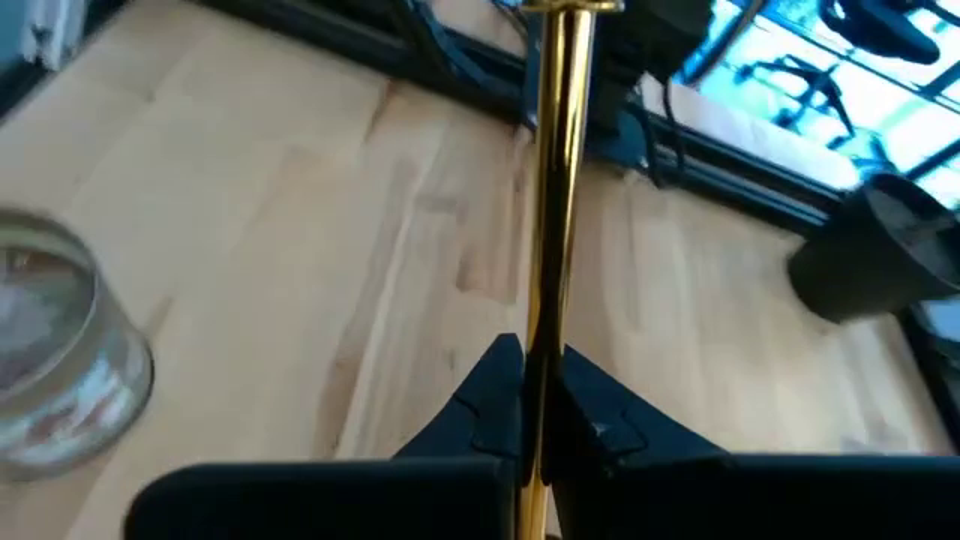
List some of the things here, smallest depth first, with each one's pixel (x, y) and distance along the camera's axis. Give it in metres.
- clear glass jar: [75, 371]; 0.162 m
- black cup: [866, 260]; 0.388 m

